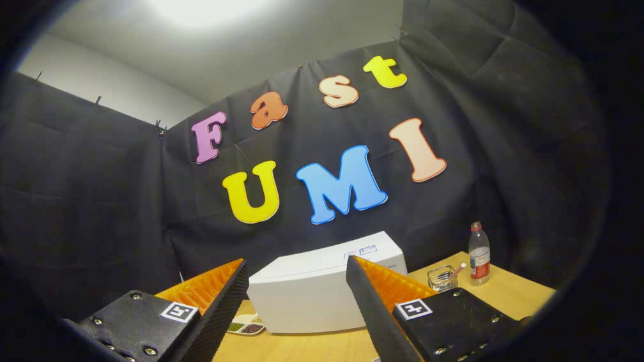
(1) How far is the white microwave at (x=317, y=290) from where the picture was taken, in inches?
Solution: 16.1 inches
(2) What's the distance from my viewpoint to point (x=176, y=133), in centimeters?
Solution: 114.9 centimeters
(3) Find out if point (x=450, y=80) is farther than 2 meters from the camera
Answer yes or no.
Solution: No
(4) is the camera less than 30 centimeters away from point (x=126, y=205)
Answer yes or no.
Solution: No
